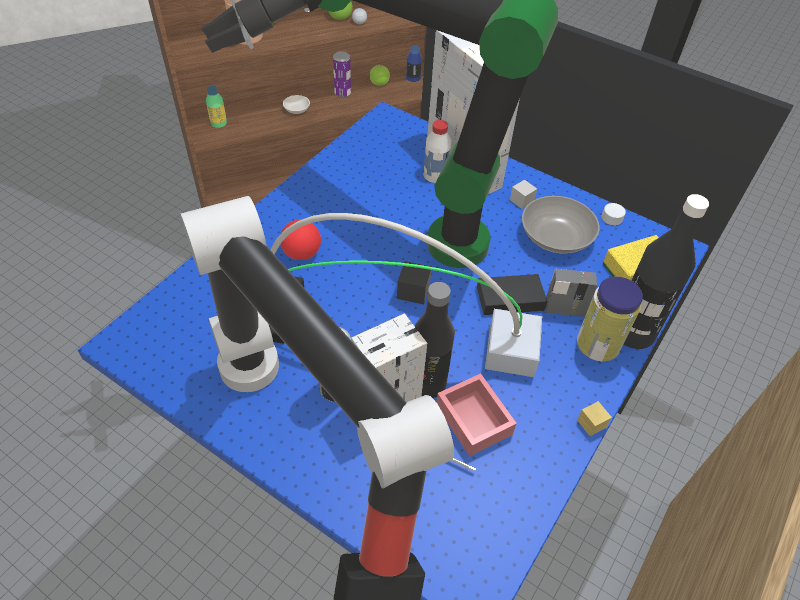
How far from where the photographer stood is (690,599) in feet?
3.742

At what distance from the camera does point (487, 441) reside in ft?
3.359

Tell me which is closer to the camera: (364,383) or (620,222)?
(364,383)

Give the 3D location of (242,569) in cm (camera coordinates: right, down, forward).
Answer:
(-41.2, 70.5, 180.7)

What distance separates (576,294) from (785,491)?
0.418 meters

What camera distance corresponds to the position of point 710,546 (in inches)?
47.41

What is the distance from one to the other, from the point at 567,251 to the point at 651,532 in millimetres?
1051

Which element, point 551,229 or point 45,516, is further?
point 45,516

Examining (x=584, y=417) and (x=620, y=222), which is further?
(x=620, y=222)

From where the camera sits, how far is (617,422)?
2123 millimetres

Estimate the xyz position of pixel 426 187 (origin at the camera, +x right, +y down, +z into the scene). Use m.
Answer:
(0.054, -0.229, 1.407)

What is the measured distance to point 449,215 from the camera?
1.213 meters

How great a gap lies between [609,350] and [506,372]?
0.557ft

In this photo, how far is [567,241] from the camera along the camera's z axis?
1318 millimetres

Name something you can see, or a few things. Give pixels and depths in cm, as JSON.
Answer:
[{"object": "bottle", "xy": [665, 273], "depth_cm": 102.5}, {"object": "box", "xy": [570, 292], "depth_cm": 116.2}]

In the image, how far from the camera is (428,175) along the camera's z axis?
1410 mm

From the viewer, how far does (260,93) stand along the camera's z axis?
2.197m
